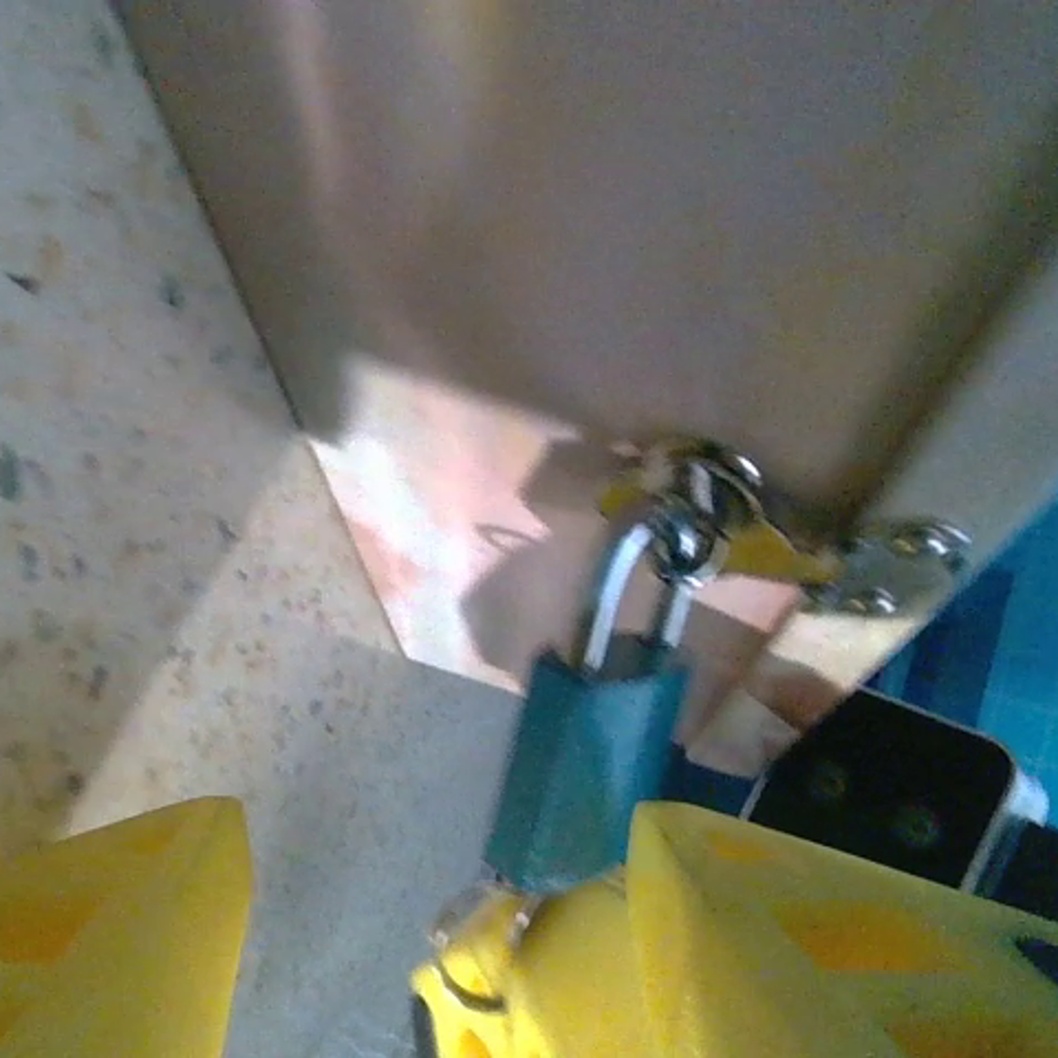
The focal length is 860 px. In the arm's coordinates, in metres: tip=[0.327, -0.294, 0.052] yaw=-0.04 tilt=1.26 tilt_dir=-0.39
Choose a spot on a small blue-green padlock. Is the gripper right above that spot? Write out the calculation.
Small blue-green padlock: pixel (589, 759)
Spot straight below the gripper: (131, 737)
Gap right in the picture: about 0.012 m
Gap up in the picture: about 0.006 m, ignoring height (the point only appears below the landing spot because of the viewpoint)
Picture right, in the arm's axes = (cos(yaw), sin(yaw)) = (cos(-0.04), sin(-0.04)) = (0.999, -0.040)
Picture up, in the arm's axes = (-sin(yaw), cos(yaw)) = (0.040, 0.999)
Move = gap right * picture right + gap up * picture up = 0.012 * (0.999, -0.040) + 0.006 * (0.040, 0.999) = (0.012, 0.006) m
Target = tip + move = (0.327, -0.294) + (0.012, 0.006) = (0.339, -0.288) m
Distance to move = sqrt(0.012^2 + 0.006^2) = 0.013 m
Lined up (within 0.02 m)? 0.013 < 0.02, so yes
